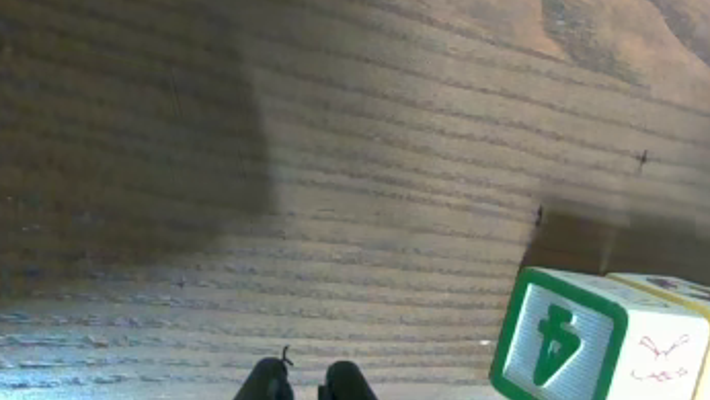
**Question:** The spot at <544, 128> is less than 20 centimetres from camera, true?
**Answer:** Yes

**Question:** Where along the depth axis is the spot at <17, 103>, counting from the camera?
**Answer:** About 9.2 centimetres

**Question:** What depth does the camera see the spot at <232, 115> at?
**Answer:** About 11.1 centimetres

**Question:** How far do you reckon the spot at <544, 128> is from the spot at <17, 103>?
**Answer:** About 11.1 centimetres

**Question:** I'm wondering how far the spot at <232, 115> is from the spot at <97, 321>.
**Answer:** About 4.0 centimetres

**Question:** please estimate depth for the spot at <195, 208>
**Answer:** About 11.1 centimetres

